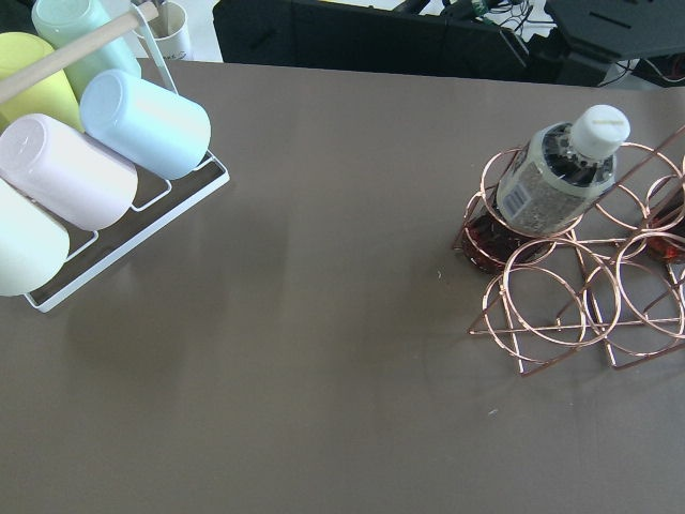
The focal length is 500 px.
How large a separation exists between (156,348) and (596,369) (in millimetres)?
377

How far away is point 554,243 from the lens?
16.70 inches

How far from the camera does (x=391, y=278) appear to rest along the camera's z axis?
0.454 m

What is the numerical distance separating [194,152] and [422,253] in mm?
220

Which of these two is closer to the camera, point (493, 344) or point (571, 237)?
point (493, 344)

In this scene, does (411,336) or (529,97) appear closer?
(411,336)

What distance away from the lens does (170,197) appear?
48.1 centimetres

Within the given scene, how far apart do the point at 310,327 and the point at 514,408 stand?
0.183 metres

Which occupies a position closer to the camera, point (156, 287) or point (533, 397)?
point (533, 397)

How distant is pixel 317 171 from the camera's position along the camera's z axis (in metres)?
0.494

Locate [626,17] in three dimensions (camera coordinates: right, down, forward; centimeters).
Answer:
(34.0, -29.1, 59.4)

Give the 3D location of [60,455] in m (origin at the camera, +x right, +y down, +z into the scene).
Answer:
(-0.226, 0.156, 0.396)

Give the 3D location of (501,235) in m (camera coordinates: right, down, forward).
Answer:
(0.129, -0.020, 0.405)

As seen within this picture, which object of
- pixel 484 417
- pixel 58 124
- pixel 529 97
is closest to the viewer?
pixel 58 124

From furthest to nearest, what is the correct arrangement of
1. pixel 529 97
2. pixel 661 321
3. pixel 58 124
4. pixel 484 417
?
pixel 529 97
pixel 661 321
pixel 484 417
pixel 58 124

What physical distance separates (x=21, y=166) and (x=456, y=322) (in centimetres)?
34.7

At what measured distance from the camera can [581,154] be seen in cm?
32.2

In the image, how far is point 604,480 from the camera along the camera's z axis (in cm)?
39.2

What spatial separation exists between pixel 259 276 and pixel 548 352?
0.263 meters

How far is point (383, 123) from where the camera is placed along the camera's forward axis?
51.6cm

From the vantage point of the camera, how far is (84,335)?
0.433 metres

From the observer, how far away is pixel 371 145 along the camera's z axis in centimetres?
50.6

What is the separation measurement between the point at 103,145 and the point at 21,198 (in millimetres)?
62
